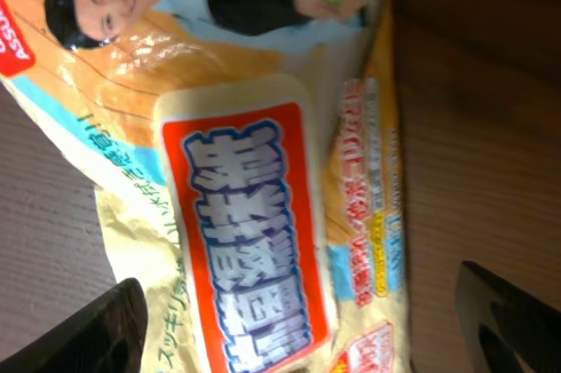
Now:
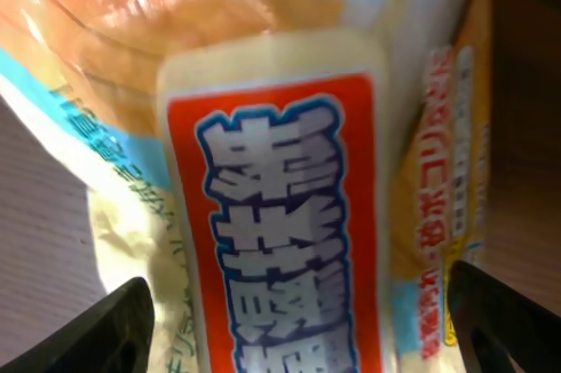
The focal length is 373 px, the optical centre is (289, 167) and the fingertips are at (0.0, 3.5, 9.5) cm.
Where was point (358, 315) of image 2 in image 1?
[303, 269]
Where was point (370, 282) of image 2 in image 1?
[309, 244]
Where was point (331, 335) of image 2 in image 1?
[284, 284]
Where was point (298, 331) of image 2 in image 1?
[260, 281]
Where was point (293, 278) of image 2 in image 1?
[254, 243]
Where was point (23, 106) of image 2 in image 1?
[54, 129]
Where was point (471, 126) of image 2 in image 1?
[380, 133]
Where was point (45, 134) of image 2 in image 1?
[70, 149]
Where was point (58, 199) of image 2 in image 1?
[67, 197]
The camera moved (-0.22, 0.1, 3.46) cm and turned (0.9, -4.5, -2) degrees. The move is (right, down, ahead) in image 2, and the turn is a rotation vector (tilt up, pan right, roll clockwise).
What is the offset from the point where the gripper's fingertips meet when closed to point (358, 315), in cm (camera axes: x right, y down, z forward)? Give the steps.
In image 1: (303, 269)
Lens distortion: small
Corrected for the turn = (303, 269) rotated by (-0.9, 4.5, 2) degrees = (329, 277)
Parallax in y = 277 - 315 = -38 px
Pixels from centre = 277 - 167 = 110 px
Depth = (focal length × move down - pixels from centre × move ahead) / parallax = (373 × 0.1 - 110 × 3.46) / (-38) = (37.3 - 380.6) / (-38) = -343.3 / (-38) = 9.0 cm
Right of the camera = (x - centre x) × depth / focal length = (358 - 289) × 9.0 / 373 = 1.7 cm
Down from the camera = (y - centre y) × depth / focal length = (315 - 167) × 9.0 / 373 = 3.6 cm
From the fingertips = (right, down, depth) - fingertips = (1.7, 3.6, 9.0) - (0.0, 3.5, 9.5) = (1.7, 0.1, -0.5) cm
Would the fingertips close on that exact spot? yes
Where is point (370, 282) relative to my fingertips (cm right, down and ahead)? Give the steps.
In image 1: (309, 244)
Lens distortion: small
Corrected for the turn = (309, 244) rotated by (-0.9, 4.5, 2) degrees = (336, 252)
Parallax in x = 336 - 370 = -34 px
Pixels from centre = 336 - 289 = 47 px
Depth = (focal length × move right - pixels from centre × move ahead) / parallax = (373 × (-0.22) - 47 × 3.46) / (-34) = (-82.06 - 162.62) / (-34) = -244.68 / (-34) = 7.2 cm
Right of the camera = (x - centre x) × depth / focal length = (370 - 289) × 7.2 / 373 = 1.6 cm
Down from the camera = (y - centre y) × depth / focal length = (282 - 167) × 7.2 / 373 = 2.2 cm
From the fingertips = (right, down, depth) - fingertips = (1.6, 2.2, 7.2) - (0.0, 3.5, 9.5) = (1.6, -1.3, -2.3) cm
Would the fingertips close on that exact spot? no
